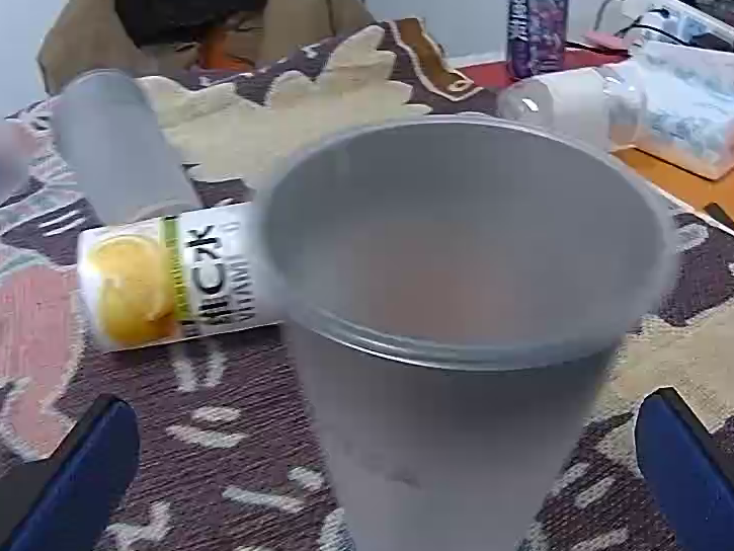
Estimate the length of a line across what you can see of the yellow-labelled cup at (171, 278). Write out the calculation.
Physical size ≈ 5.8 cm
Edges: (160, 218), (184, 339)
Apparent size = √((184 − 160)² + (339 − 218)²) = 123 px
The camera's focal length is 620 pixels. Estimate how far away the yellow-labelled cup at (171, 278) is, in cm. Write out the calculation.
Depth = focal length × physical size / apparent size = 620 × 5.8 / 123 = 29.2 cm
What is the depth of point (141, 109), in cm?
41.9
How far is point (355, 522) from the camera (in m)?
0.156
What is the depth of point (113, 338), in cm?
27.3
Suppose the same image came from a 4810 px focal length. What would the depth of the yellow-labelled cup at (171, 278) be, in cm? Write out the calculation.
Depth = focal length × physical size / apparent size = 4810 × 5.8 / 123 = 226.8 cm
